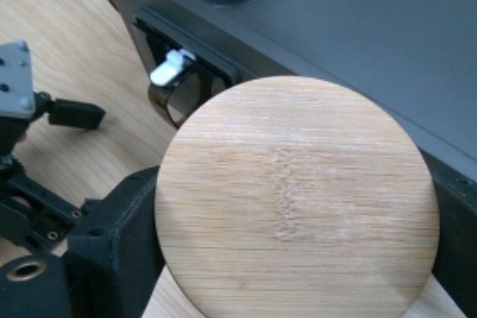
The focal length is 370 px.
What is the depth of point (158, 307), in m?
0.25
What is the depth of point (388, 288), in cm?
8.3
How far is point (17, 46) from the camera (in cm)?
21.6
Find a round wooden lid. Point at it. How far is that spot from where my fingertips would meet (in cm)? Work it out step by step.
Where the fingertips would meet: at (290, 185), depth ≈ 11.2 cm
Round wooden lid: at (298, 217), depth ≈ 8.4 cm
Ahead = object depth - fingertip depth = 8.4 - 11.2 = -2.8 cm
Right of the fingertips ≈ 0.0 cm
Down from the fingertips ≈ 0.6 cm
Straight-line distance = √(ahead² + right² + down²) = √((-2.8)² + 0.0² + 0.6²) = 2.9 cm
